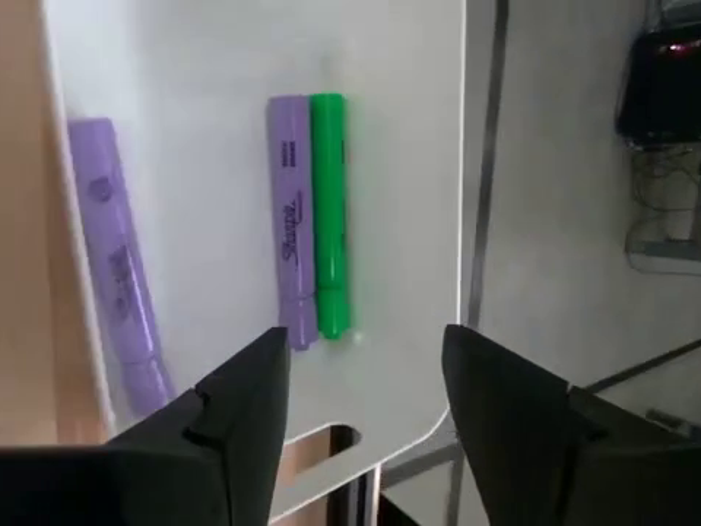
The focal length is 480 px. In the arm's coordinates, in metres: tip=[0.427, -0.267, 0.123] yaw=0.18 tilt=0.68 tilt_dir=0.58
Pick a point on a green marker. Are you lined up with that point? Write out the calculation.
Green marker: pixel (329, 203)
Going straight down, the gripper lands at: (184, 279)
Error right in the picture ≈ 0.065 m
Error up in the picture ≈ 0.033 m
Picture right, in the arm's axes = (cos(yaw), sin(yaw)) = (cos(0.18), sin(0.18)) = (0.984, 0.179)
Picture up, in the arm's axes = (-sin(yaw), cos(yaw)) = (-0.179, 0.984)
Move = error right × picture right + error up × picture up = 0.065 × (0.984, 0.179) + 0.033 × (-0.179, 0.984) = (0.058, 0.044) m
Goal = tip + move = (0.427, -0.267) + (0.058, 0.044) = (0.485, -0.223) m
Length of the move = √(0.058² + 0.044²) = 0.073 m
Lined up (within 0.02 m)? 0.073 ≥ 0.02, so no
